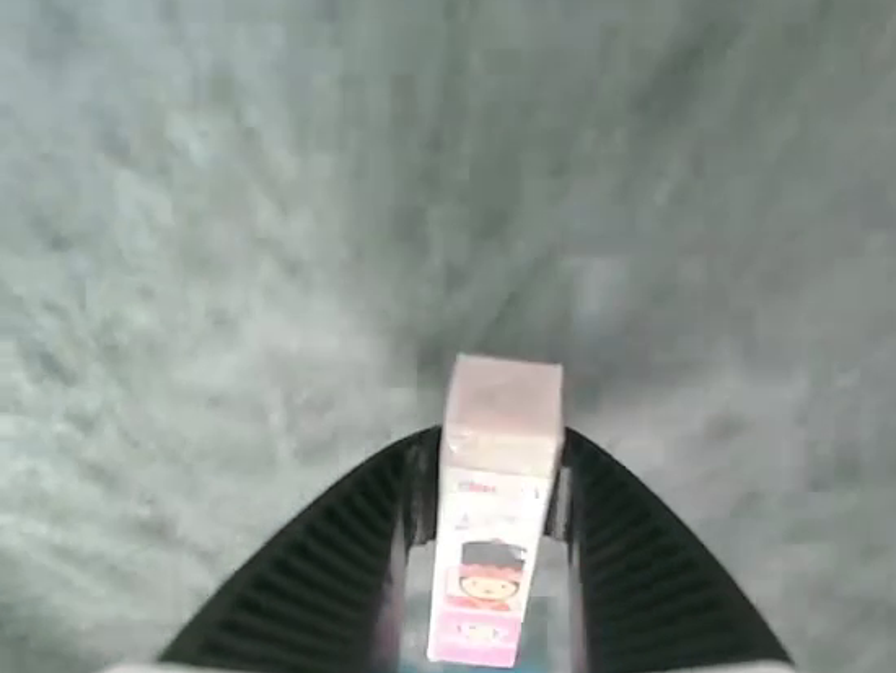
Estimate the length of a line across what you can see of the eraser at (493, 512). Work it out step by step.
True size ≈ 1.7 cm
Edge pixels: (438, 506), (545, 519)
Size in the image = √((545 - 438)² + (519 - 506)²) = 108 px
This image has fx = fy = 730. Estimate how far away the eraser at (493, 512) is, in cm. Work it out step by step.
Depth = focal length × true size / size in the image = 730 × 1.7 / 108 = 11.5 cm
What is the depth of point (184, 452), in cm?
13.6
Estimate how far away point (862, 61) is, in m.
0.098
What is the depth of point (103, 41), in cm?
9.9
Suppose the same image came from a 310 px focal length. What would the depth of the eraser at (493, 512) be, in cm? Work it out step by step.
Depth = focal length × true size / size in the image = 310 × 1.7 / 108 = 4.9 cm
